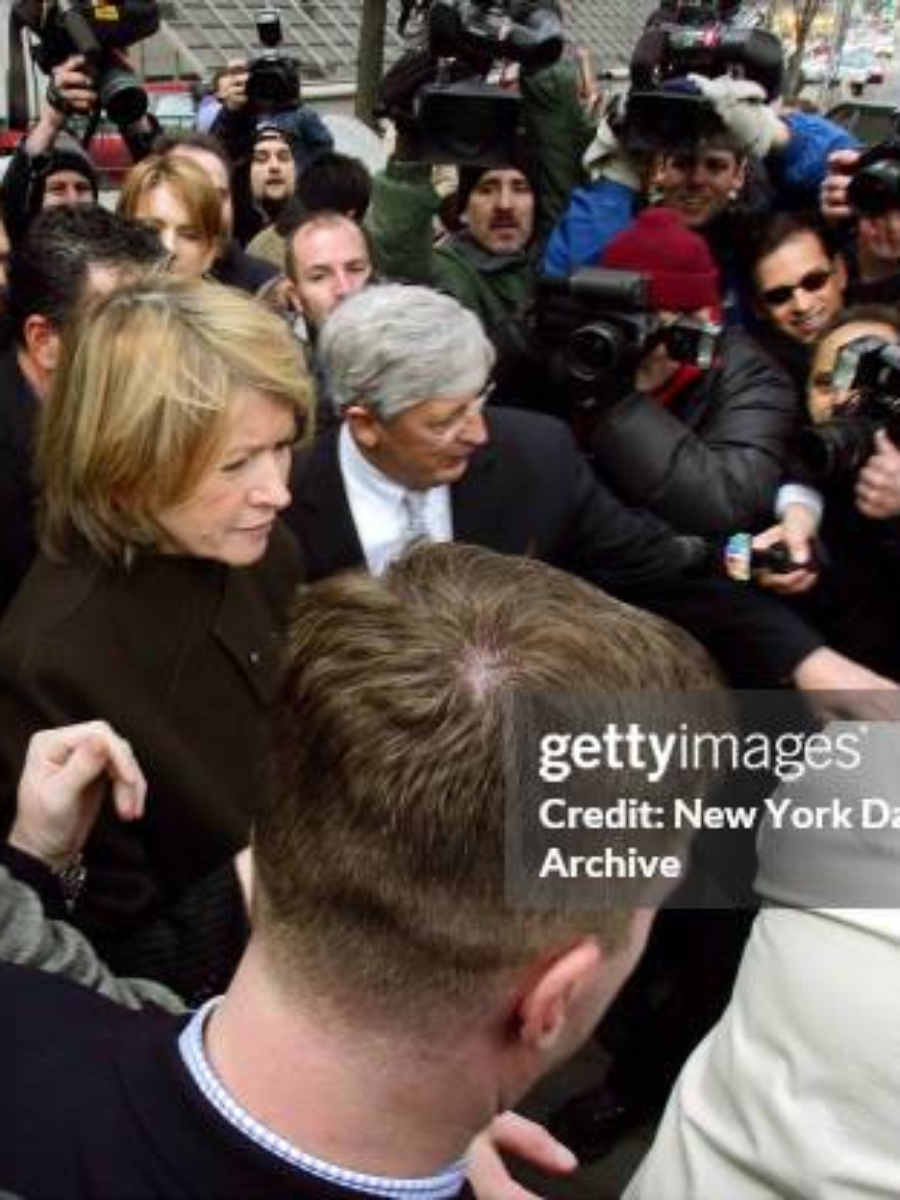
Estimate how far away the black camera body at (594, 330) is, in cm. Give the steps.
Edges: (594, 267), (594, 405)
Physical span ≈ 30.7 cm
Span in pixels = 405 − 267 = 138 px
Focal length ≈ 1200 px
Distance = focal length × physical span / span in pixels = 1200 × 30.7 / 138 = 267.0 cm
